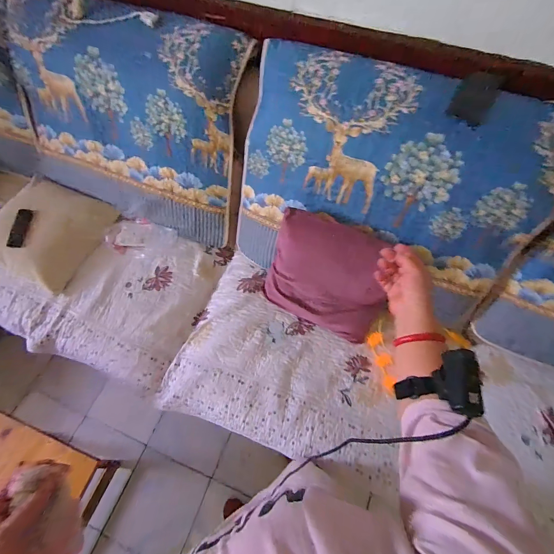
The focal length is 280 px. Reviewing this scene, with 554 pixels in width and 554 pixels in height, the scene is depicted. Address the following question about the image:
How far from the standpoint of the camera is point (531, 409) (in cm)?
84.5

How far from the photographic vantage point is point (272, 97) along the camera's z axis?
0.753 m

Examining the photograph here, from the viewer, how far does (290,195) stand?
34.63 inches

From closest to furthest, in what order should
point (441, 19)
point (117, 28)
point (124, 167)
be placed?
1. point (441, 19)
2. point (117, 28)
3. point (124, 167)

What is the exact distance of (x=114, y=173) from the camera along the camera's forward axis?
40.13 inches

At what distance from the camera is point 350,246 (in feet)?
2.603

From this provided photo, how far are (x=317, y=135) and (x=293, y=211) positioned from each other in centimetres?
20.6

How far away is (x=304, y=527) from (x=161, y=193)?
3.268ft

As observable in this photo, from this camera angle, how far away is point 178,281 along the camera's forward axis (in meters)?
1.023

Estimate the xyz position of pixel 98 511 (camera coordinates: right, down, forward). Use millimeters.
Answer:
(-629, 825, 1004)

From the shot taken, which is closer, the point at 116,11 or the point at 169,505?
the point at 116,11

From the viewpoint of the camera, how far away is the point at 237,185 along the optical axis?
3.209 feet

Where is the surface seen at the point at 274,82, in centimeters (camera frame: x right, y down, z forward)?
(-0.6, -50.7, 73.6)

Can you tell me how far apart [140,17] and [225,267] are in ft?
2.537

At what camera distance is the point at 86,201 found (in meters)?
1.051

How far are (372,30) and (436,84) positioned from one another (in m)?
0.248

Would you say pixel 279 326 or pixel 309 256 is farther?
pixel 279 326

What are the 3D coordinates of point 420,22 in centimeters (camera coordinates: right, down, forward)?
(36.0, -64.0, 71.0)

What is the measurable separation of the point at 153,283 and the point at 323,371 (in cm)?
66.3

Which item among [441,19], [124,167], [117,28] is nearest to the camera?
[441,19]

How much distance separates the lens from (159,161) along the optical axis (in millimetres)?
934

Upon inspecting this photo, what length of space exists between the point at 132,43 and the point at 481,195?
1012 mm
